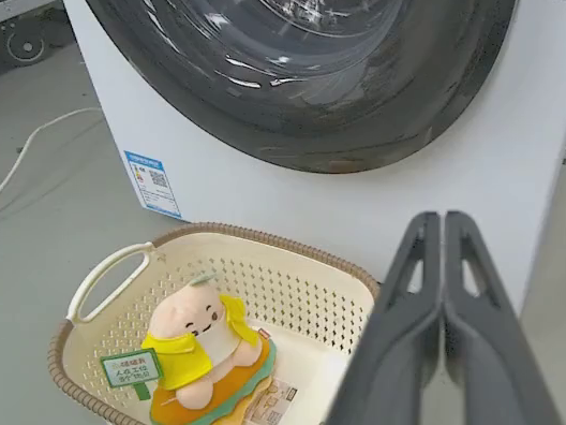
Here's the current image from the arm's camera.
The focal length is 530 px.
Distance, pixel (176, 364) to pixel (173, 357) (cm)? Tell me briefly.
roughly 0.7 cm
Estimate the true distance between pixel (501, 61) and pixel (128, 102). In cm, please. Answer in a sentence.
It's about 50.7 cm.
Would pixel (173, 357) be farther from the viewpoint than pixel (345, 240)? Return a boolean.
false
how far away is pixel (501, 61) from the camera in this shot
In cm, please. Tell me briefly.
Roughly 43.0 cm.
How long would a straight line from pixel (421, 191) to pixel (345, 240) be (cm)? Answer in a sentence.
That's roughly 15.6 cm.
Has pixel (176, 364) got more than 100 cm of space between it and the camera? Return a boolean.
false
